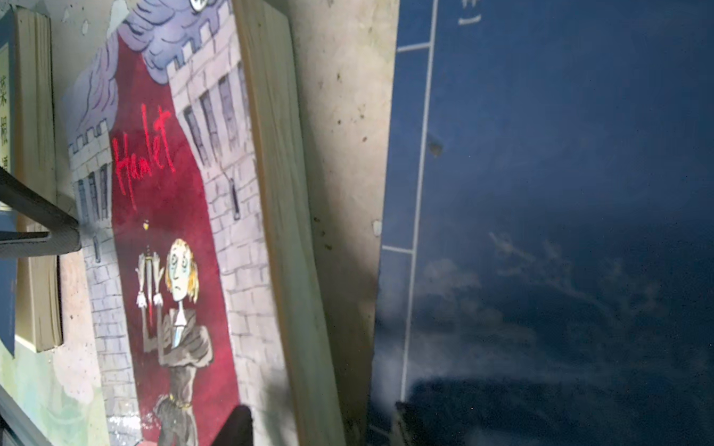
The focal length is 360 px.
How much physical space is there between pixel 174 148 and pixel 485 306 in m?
0.104

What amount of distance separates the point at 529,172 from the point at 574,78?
1.9 centimetres

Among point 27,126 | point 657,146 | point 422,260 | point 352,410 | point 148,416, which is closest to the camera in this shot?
point 657,146

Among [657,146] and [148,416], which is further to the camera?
[148,416]

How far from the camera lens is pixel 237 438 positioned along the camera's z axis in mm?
84

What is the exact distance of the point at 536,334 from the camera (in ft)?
0.278

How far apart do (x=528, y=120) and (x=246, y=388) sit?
0.097 metres

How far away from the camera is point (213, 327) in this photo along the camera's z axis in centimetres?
10.9

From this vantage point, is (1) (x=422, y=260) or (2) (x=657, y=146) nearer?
(2) (x=657, y=146)

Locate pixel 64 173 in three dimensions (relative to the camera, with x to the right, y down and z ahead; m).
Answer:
(-0.169, -0.027, 0.189)

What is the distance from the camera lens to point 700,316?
7.2cm

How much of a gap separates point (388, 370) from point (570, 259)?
0.051 meters

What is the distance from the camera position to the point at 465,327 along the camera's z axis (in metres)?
0.091

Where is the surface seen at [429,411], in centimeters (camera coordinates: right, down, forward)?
(1.8, 4.6, 9.7)

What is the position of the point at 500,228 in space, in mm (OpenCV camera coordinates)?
(32, 1, 87)

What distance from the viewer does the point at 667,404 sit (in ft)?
0.248

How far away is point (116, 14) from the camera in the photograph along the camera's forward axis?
159 millimetres

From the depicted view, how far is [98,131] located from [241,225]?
10.3 centimetres

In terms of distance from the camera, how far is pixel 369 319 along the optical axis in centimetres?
11.2

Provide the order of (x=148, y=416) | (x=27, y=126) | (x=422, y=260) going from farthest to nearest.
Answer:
(x=27, y=126) → (x=148, y=416) → (x=422, y=260)

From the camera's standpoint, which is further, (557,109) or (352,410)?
(352,410)

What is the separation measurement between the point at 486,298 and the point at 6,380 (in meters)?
0.350

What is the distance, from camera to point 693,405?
0.242 feet
